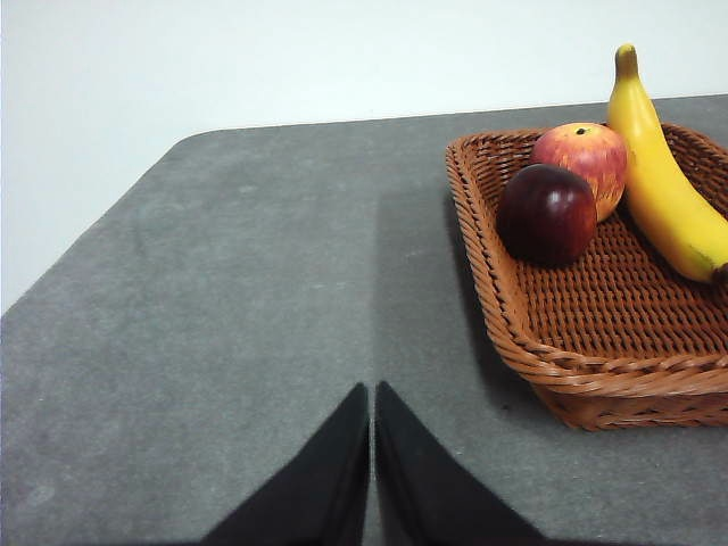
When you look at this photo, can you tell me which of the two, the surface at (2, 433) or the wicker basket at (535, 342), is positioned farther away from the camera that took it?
the surface at (2, 433)

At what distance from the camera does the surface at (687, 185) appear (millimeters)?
approximately 348 millimeters

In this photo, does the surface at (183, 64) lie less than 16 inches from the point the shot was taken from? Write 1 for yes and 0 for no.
0

